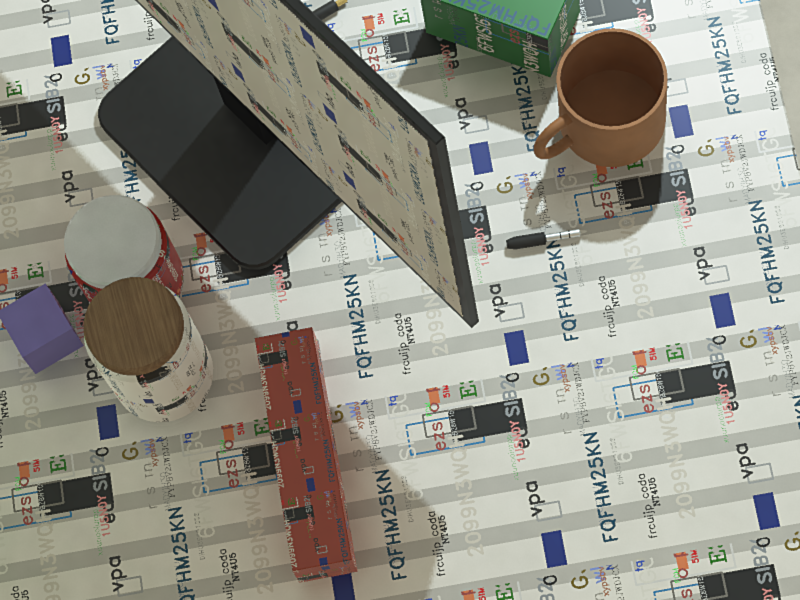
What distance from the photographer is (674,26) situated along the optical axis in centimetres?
208.6

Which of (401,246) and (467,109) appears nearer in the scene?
(401,246)

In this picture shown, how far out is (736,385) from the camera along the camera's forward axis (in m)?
1.977

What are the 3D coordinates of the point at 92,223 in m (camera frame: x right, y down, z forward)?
(-0.251, -0.062, 1.961)

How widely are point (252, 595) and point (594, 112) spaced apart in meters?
0.505

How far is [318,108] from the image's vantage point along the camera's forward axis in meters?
1.736

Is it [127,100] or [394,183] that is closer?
[394,183]

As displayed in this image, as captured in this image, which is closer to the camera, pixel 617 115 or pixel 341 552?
pixel 341 552

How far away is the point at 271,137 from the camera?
81.50 inches

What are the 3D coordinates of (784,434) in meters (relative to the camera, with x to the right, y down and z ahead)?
(0.314, 0.110, 1.960)

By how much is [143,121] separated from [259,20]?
1.423 feet

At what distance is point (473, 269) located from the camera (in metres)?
2.030

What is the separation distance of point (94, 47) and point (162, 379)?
1.223 ft

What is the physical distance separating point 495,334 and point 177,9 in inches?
15.06

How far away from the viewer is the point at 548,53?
6.670 ft

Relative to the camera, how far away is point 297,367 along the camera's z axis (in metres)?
1.968

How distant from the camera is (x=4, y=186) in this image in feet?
6.868
